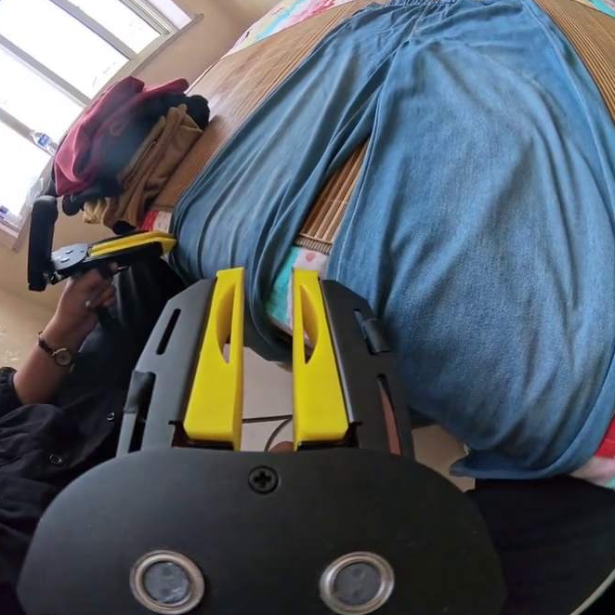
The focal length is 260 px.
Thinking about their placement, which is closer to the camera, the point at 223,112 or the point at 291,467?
the point at 291,467

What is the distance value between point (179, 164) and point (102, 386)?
0.439 meters

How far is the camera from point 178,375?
0.224 ft

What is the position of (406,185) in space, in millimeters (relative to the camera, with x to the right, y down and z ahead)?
(79, -91, 180)

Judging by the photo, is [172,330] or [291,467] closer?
[291,467]

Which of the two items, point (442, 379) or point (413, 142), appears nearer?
point (442, 379)

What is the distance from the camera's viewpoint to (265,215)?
235 millimetres

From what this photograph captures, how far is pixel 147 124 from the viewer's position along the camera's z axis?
13.89 inches

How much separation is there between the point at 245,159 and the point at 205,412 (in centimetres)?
33.4

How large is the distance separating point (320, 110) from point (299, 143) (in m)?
0.067

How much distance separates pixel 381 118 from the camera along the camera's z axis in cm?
21.0

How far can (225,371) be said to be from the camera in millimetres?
73

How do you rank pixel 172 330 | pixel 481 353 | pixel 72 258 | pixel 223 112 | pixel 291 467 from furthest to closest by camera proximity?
pixel 223 112, pixel 72 258, pixel 481 353, pixel 172 330, pixel 291 467

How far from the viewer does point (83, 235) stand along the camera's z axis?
3.473 feet

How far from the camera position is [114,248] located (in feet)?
0.837

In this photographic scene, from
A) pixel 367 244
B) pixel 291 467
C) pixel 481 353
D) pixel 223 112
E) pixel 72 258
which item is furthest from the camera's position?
pixel 223 112

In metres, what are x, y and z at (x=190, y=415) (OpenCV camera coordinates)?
(-0.030, 0.029, 0.061)

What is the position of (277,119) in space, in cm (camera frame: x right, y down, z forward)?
(-3.4, -26.4, 30.5)

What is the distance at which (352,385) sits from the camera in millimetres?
75

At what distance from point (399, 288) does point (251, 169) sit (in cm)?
23.5

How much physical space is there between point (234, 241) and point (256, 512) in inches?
9.50

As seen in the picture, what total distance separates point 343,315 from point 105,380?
35.7cm

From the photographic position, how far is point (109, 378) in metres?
0.286
